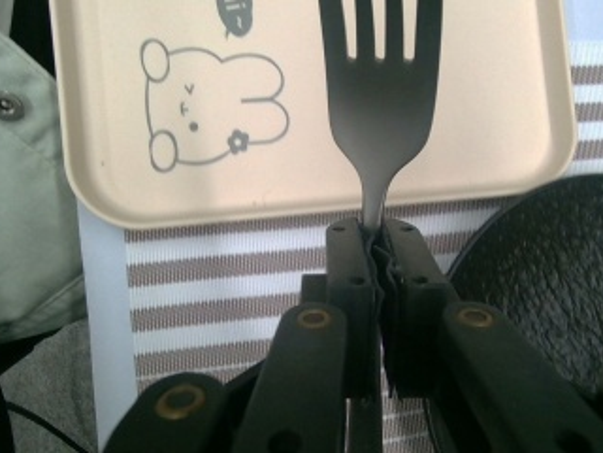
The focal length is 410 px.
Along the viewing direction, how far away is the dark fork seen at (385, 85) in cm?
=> 9.4
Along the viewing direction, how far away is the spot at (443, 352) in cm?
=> 6.6
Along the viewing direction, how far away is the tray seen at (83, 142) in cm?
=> 21.0
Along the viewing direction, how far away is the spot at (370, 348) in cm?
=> 7.7
